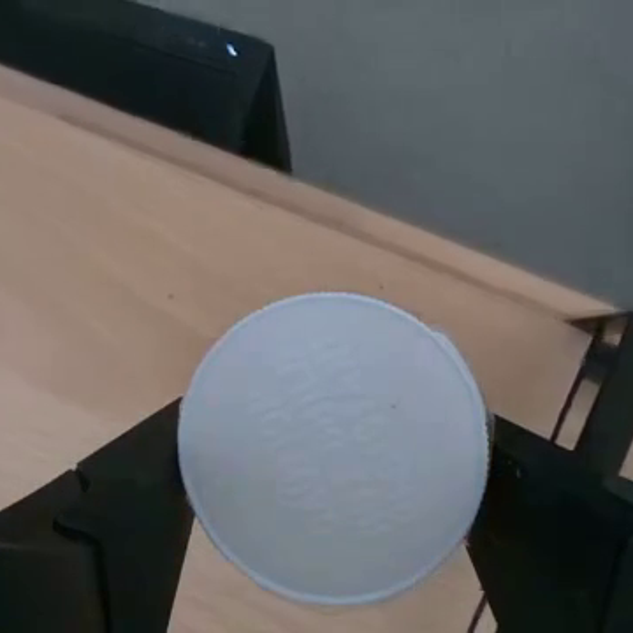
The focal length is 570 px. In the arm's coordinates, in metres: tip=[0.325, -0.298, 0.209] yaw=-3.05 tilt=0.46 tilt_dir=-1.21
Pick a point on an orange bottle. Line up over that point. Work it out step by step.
Orange bottle: pixel (333, 447)
Going straight down, the gripper lands at: (327, 418)
Error right in the image: about 0.002 m
Error up in the image: about -0.002 m
Image right, in the arm's axes = (cos(yaw), sin(yaw)) = (cos(-3.05), sin(-3.05)) = (-0.996, -0.091)
Image up, in the arm's axes = (-sin(yaw), cos(yaw)) = (0.091, -0.996)
Move = error right * image right + error up * image up = 0.002 * (-0.996, -0.091) + (-0.002) * (0.091, -0.996) = (-0.002, 0.002) m
Target = tip + move = (0.325, -0.298) + (-0.002, 0.002) = (0.323, -0.296) m
Distance to move = sqrt((-0.002)^2 + 0.002^2) = 0.003 m
Lined up to begin with (within 0.02 m)? 0.003 < 0.02, so yes
